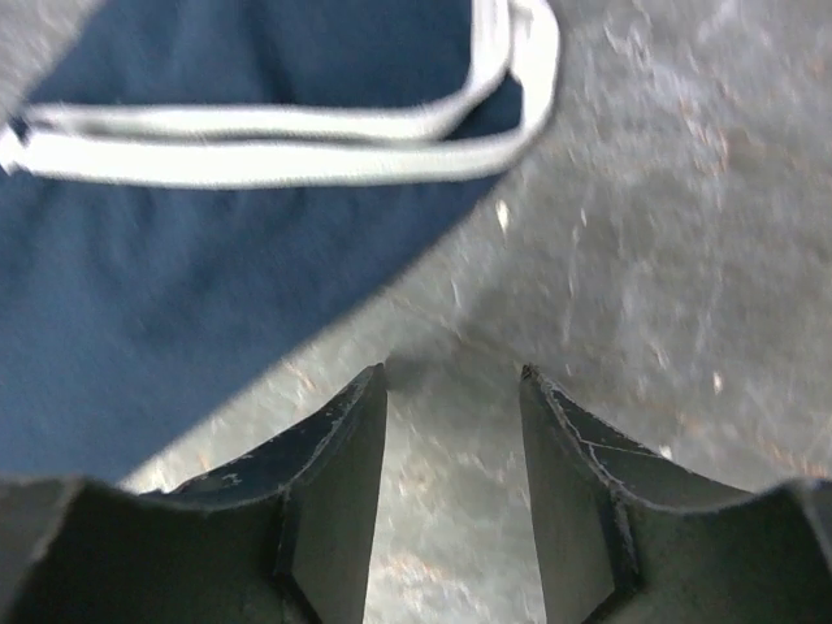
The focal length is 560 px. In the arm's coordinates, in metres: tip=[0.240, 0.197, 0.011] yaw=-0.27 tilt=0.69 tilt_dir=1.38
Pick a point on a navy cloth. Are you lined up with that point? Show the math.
Navy cloth: pixel (111, 299)
Going straight down, the gripper lands at: (454, 371)
Error right in the image ~ -0.091 m
Error up in the image ~ 0.021 m
Image right, in the arm's axes = (cos(yaw), sin(yaw)) = (cos(-0.27), sin(-0.27)) = (0.964, -0.267)
Image up, in the arm's axes = (-sin(yaw), cos(yaw)) = (0.267, 0.964)
Move = error right * image right + error up * image up = -0.091 * (0.964, -0.267) + 0.021 * (0.267, 0.964) = (-0.082, 0.045) m
New position = tip + move = (0.240, 0.197) + (-0.082, 0.045) = (0.158, 0.242) m
Distance to move = sqrt((-0.082)**2 + 0.045**2) = 0.094 m
Lined up (within 0.02 m)? 0.094 >= 0.02, so no
